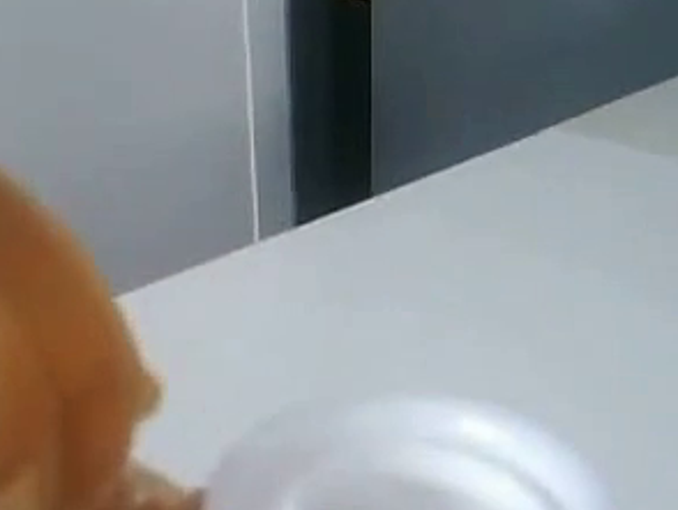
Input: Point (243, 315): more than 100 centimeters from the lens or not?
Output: no
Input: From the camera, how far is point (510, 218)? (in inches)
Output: 29.3 inches
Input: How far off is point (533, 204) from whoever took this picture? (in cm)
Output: 76.3 centimeters
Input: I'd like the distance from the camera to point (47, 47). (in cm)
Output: 104.4 centimeters
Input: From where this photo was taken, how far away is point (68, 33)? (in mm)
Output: 1055 millimeters
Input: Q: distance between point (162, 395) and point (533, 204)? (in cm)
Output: 31.6 centimeters
